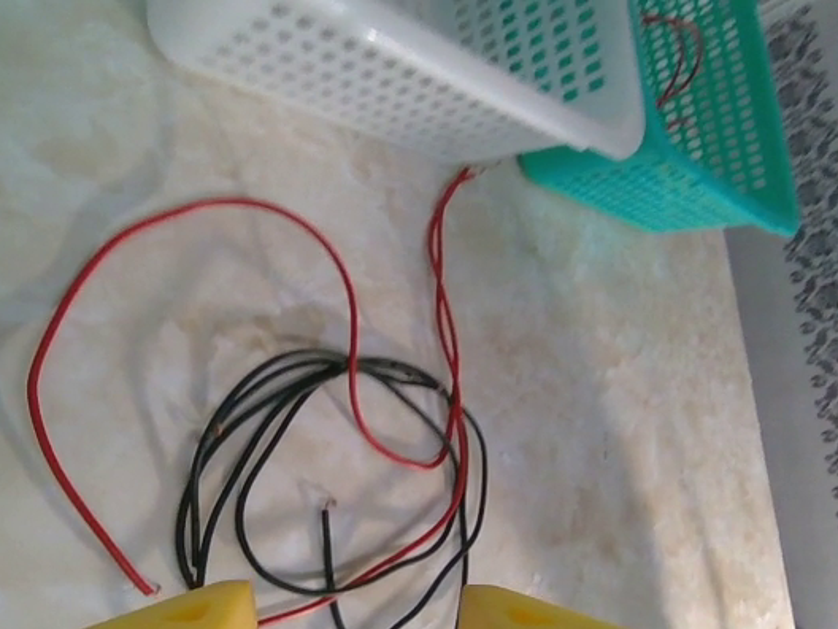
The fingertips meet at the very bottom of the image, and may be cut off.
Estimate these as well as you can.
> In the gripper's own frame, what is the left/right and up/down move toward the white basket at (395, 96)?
Go 16 mm to the right and 67 mm up.
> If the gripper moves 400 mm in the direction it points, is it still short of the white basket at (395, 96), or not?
No.
